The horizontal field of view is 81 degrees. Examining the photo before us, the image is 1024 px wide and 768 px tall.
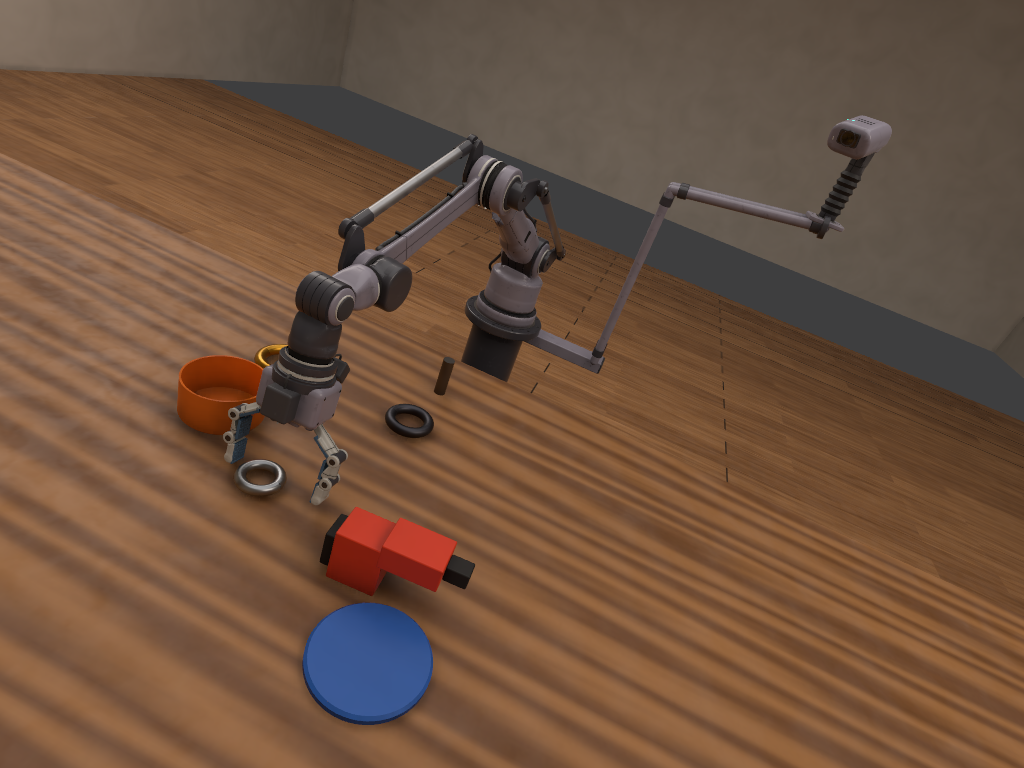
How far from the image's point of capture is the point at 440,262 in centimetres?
396.2

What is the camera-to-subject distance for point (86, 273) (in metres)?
0.986

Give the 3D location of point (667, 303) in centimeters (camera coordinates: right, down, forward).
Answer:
(124.1, -64.2, 479.7)

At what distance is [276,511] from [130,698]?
23.8cm

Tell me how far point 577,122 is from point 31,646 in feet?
26.674

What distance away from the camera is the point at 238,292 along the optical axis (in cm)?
109.0

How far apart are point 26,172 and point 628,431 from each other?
2362mm

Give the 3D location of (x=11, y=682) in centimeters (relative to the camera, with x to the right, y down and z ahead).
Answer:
(-39.5, 23.6, 47.5)

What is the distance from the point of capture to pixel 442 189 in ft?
18.129

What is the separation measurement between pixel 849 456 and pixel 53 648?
375.9 centimetres

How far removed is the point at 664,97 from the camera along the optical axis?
7.302 meters

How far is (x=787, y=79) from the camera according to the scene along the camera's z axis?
22.543ft

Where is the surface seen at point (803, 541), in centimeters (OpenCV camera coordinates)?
(48.4, 26.1, 99.8)

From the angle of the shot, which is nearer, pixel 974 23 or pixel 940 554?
pixel 940 554

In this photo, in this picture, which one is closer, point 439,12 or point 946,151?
point 946,151

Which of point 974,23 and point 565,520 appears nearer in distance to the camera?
point 565,520

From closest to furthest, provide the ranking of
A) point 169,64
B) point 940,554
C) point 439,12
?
point 940,554 < point 169,64 < point 439,12

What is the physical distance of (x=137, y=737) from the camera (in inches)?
18.53

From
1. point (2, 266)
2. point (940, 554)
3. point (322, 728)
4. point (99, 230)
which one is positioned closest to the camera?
point (322, 728)

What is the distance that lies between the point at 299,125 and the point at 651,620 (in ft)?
20.389

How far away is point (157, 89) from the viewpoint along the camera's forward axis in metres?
5.287

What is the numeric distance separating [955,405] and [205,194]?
5841 mm

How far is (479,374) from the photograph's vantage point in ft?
3.673
